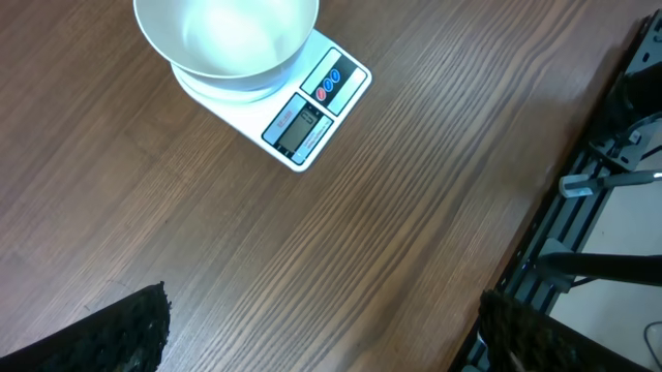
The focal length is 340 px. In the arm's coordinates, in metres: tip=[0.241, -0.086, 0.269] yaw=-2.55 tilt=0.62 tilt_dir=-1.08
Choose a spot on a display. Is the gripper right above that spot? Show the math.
Display: at (306, 119)
Spot straight below the gripper: (312, 257)
Offset right in the image ≈ -0.010 m
Offset up in the image ≈ 0.154 m
Image right, in the arm's axes = (cos(yaw), sin(yaw)) = (cos(-2.55), sin(-2.55)) = (-0.830, -0.558)
Image up, in the arm's axes = (-sin(yaw), cos(yaw)) = (0.558, -0.830)
Move = offset right * image right + offset up * image up = -0.010 * (-0.830, -0.558) + 0.154 * (0.558, -0.830) = (0.094, -0.122) m
Goal = tip + move = (0.241, -0.086) + (0.094, -0.122) = (0.335, -0.208) m
Length of the move = sqrt(0.094^2 + (-0.122)^2) = 0.154 m
Lined up (within 0.02 m)? 0.154 >= 0.02, so no
